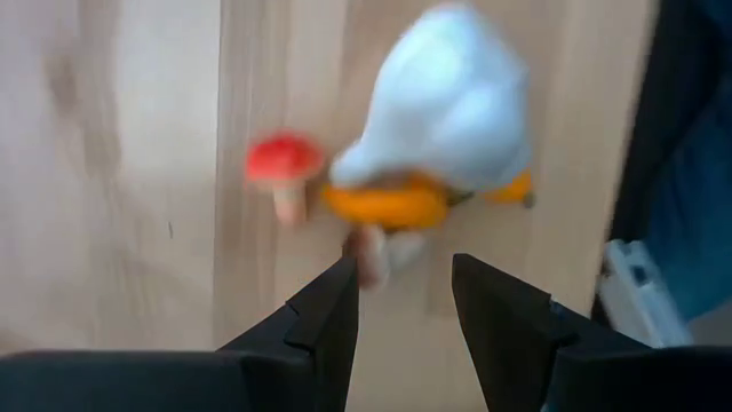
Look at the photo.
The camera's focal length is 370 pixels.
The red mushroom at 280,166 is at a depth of 132 millimetres.
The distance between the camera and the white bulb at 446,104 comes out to 107 millimetres.
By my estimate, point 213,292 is 160 millimetres from the camera.
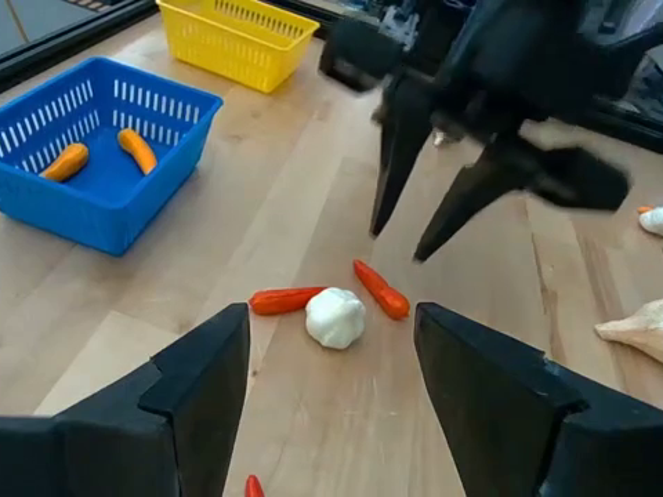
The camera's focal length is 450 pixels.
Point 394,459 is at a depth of 239 millimetres.
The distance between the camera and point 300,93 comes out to 508 millimetres.
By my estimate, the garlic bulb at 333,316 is 265 millimetres from the camera.
